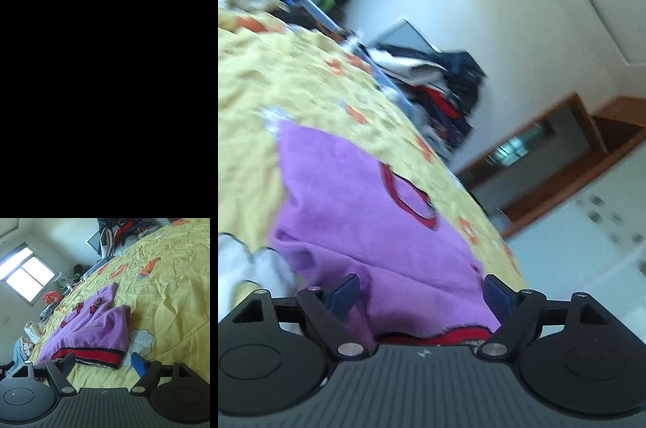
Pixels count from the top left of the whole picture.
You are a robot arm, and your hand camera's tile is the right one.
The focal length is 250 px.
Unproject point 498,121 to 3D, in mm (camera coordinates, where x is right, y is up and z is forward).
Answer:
(727, 999, 2474)

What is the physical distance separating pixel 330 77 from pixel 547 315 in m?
0.563

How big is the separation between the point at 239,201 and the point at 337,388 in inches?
7.42

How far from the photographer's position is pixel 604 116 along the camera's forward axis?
2073mm

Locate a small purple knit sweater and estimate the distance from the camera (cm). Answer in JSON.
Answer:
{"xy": [360, 210], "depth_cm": 29.5}

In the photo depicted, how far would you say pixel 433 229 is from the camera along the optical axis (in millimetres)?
467

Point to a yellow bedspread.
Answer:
[218,109]

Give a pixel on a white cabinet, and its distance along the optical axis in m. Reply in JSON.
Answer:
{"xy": [607, 249], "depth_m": 1.080}

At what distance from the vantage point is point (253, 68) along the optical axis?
0.229 meters

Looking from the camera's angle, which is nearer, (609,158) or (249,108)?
(249,108)

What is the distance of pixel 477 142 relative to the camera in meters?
2.603

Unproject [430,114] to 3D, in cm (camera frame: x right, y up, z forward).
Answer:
(-0.6, 89.9, 210.4)

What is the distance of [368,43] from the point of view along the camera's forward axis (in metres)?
2.156

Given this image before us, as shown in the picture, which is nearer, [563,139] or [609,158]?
[609,158]

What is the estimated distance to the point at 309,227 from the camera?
206 millimetres

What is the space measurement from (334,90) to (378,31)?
243.9 centimetres

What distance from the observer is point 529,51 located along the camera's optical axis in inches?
80.89

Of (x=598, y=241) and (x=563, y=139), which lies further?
(x=563, y=139)

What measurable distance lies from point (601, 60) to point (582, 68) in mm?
317

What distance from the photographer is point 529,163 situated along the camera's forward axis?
3094 mm
